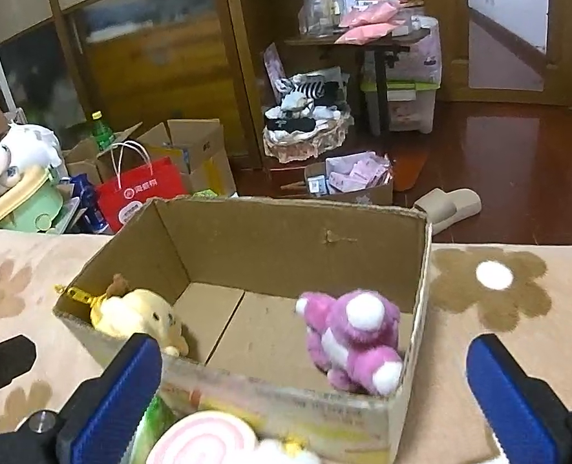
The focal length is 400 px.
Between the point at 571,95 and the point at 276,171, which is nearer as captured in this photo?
the point at 276,171

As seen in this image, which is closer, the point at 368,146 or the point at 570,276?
the point at 570,276

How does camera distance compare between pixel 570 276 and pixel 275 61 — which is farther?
pixel 275 61

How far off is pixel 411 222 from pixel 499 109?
174.6 cm

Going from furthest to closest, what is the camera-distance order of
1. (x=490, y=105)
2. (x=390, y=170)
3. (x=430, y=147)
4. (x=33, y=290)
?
(x=490, y=105)
(x=430, y=147)
(x=390, y=170)
(x=33, y=290)

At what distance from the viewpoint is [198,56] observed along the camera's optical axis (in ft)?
4.228

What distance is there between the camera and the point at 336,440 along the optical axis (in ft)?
0.692

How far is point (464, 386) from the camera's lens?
0.856 ft

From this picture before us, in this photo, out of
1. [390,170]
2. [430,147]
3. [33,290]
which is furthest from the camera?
[430,147]

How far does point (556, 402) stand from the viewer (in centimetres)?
6.8

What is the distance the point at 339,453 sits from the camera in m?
0.225

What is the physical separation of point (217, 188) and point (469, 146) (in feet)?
3.161

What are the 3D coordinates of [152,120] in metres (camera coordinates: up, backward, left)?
(0.438, -1.479, 0.531)

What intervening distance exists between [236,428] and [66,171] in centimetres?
112.9

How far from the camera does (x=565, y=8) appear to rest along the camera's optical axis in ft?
4.151

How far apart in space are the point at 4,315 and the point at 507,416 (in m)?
0.551

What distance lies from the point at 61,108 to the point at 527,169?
1972mm

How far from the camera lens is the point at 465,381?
26.4 centimetres

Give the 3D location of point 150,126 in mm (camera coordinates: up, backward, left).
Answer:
(417, -1497, 546)

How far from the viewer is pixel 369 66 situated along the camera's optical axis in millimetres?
1355

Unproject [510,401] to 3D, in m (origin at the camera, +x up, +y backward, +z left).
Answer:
(-0.040, -0.076, -0.051)

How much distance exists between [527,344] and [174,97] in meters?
1.424

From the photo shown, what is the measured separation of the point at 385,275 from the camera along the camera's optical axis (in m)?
0.303
